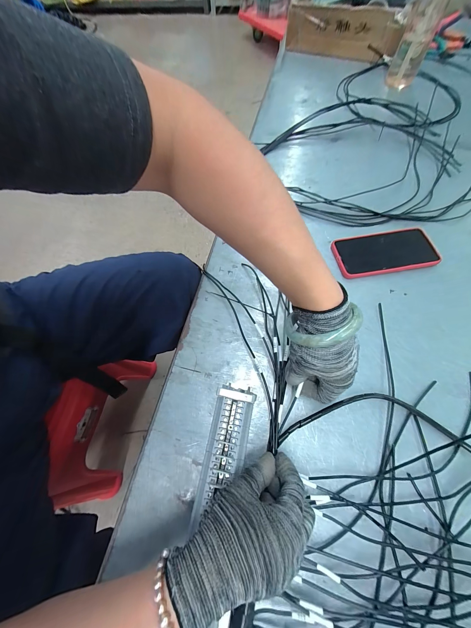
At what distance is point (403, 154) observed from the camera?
0.507 m

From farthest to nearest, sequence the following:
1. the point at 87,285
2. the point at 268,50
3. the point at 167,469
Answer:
1. the point at 268,50
2. the point at 87,285
3. the point at 167,469

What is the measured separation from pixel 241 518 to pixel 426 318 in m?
0.373

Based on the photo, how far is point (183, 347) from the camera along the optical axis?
345 mm

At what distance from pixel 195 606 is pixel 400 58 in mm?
1176

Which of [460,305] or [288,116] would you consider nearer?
[460,305]

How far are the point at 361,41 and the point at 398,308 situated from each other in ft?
3.148

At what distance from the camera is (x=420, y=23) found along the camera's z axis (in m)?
0.587

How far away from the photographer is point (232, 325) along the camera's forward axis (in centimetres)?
35.8

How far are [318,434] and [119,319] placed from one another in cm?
33.0

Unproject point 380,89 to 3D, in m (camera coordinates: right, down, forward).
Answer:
(0.434, -0.673, 0.687)

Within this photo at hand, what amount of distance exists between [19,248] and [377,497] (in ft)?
4.986

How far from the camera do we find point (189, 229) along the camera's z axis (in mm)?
1038

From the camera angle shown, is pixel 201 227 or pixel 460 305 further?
pixel 201 227

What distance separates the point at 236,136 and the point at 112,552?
42.1 centimetres

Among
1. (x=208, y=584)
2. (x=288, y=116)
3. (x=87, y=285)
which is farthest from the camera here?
(x=288, y=116)

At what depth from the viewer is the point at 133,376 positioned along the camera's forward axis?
66.8 centimetres

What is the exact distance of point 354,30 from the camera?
0.717m

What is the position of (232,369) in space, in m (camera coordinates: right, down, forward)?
(-0.004, 0.080, 0.326)

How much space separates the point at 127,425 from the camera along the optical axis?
2.313 feet

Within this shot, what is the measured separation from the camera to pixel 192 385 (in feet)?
1.047

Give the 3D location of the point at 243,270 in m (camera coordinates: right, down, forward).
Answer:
(0.015, -0.076, 0.400)

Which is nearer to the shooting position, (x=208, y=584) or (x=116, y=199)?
(x=208, y=584)
